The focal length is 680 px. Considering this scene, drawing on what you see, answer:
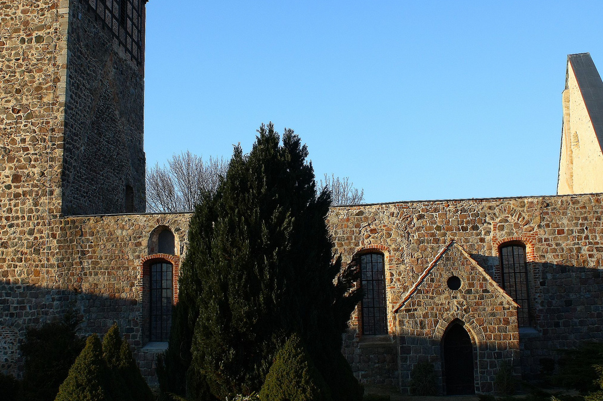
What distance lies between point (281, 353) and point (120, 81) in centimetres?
1498

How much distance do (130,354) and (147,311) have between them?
31.0 ft

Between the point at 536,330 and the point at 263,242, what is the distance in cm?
890

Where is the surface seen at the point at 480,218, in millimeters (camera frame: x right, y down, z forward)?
(4383, 444, 16917)

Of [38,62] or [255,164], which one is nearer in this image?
[255,164]

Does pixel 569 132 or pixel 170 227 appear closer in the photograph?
pixel 170 227

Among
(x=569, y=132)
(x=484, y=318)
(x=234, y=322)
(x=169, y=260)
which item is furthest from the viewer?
(x=569, y=132)

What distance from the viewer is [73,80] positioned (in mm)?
18914

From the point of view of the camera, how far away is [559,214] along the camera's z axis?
1677 cm

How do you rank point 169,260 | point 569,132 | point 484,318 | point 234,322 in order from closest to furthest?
point 234,322 → point 484,318 → point 169,260 → point 569,132

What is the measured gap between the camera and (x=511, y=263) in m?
17.0

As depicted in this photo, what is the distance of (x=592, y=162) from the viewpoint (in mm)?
19103

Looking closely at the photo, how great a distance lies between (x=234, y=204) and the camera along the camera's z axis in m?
10.8

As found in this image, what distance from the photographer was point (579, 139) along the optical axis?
20.6m

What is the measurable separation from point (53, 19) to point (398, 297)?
40.0ft

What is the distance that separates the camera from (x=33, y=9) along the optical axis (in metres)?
18.9

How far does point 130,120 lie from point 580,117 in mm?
14174

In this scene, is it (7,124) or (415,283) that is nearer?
(415,283)

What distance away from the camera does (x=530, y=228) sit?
1679cm

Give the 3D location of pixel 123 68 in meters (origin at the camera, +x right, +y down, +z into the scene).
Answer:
(-5.96, -4.42, 22.33)

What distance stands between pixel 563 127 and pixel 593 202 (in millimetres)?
7059

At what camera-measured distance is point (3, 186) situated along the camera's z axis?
18159mm

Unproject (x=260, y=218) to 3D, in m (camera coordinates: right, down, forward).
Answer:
(-0.65, 0.29, 10.68)
